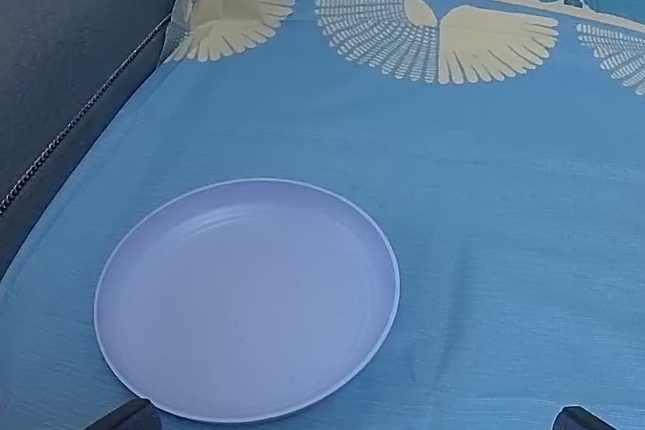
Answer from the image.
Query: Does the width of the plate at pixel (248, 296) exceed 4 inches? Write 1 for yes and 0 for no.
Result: 1
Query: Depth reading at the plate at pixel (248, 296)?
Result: 15.8 inches
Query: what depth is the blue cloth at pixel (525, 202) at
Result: 18.1 inches
